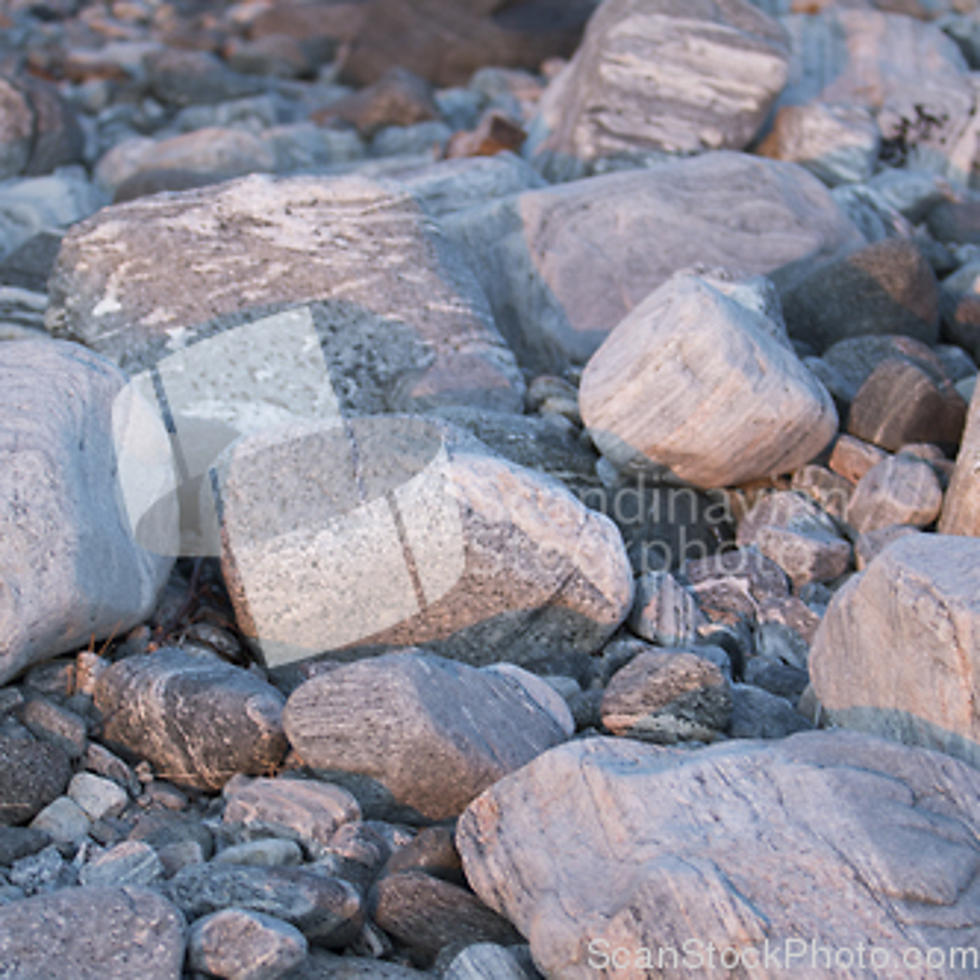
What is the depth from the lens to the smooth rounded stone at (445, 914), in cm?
228.1
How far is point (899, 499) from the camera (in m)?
3.912
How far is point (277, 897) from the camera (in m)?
2.244
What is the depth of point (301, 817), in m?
2.605
